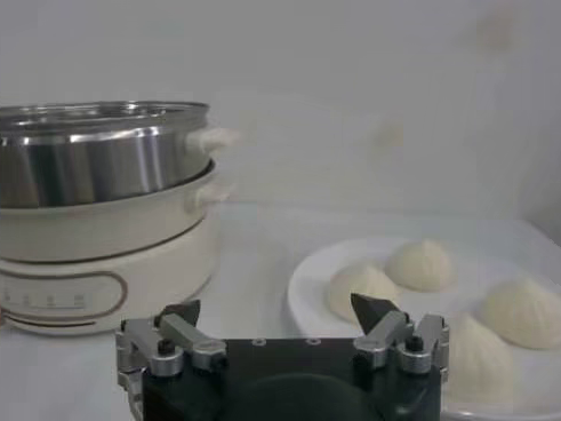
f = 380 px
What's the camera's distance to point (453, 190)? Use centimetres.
Approximately 71.7 centimetres.

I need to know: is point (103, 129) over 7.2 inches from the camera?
Yes.

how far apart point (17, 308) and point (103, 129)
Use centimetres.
Roughly 20.5 centimetres.

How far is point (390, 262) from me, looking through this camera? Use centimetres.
Roughly 51.8 centimetres.

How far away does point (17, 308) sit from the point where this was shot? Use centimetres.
36.1 centimetres.

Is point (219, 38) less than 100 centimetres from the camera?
Yes.

